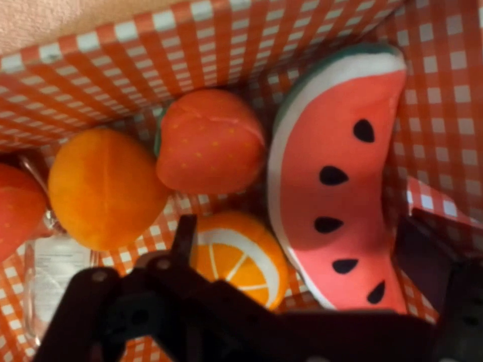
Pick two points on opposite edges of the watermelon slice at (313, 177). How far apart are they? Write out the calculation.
Real size: about 4.6 cm
Endpoints: (267, 177), (381, 178)
Size in pixels = sqrt((381 - 267)^2 + (178 - 177)^2) = 114 px
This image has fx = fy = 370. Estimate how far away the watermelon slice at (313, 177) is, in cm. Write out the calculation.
Depth = focal length * real size / size in pixels = 370 * 4.6 / 114 = 14.9 cm
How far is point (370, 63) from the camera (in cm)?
13.2
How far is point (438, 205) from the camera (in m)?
0.139
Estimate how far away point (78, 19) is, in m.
0.187
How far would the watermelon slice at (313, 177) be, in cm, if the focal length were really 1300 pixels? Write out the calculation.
Depth = focal length * real size / size in pixels = 1300 * 4.6 / 114 = 52.5 cm
